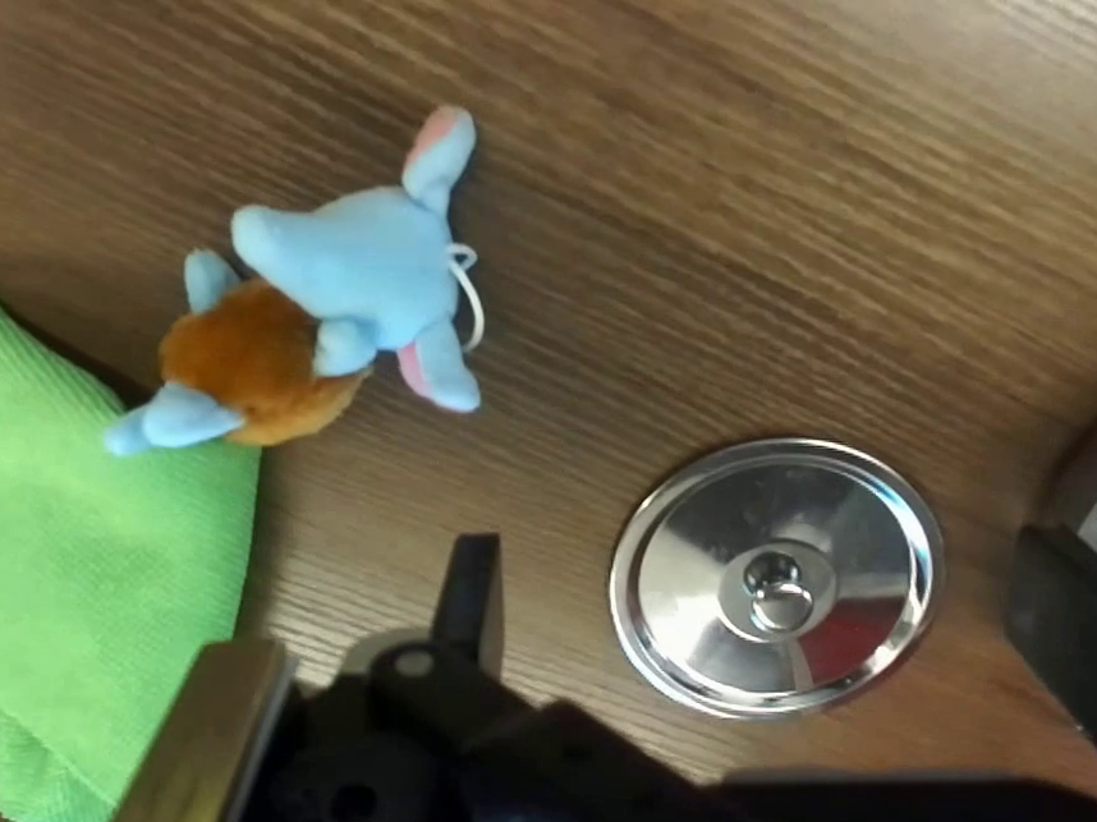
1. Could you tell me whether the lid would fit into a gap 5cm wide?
no
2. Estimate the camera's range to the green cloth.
Looks like 24.4cm.
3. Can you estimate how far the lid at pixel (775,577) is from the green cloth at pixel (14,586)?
Straight line: 20.9cm.
